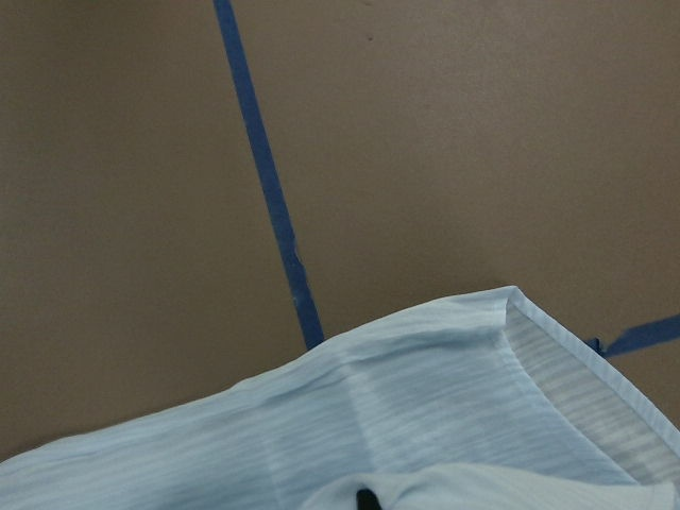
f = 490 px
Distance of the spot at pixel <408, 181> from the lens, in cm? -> 24.7 cm
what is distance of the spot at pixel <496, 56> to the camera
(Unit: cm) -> 25.1 cm
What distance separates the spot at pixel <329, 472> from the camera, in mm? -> 224 mm
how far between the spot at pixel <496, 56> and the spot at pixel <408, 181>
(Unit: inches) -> 3.1 in
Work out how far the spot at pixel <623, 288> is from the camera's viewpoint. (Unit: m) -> 0.221 m
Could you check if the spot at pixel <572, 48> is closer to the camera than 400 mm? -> yes
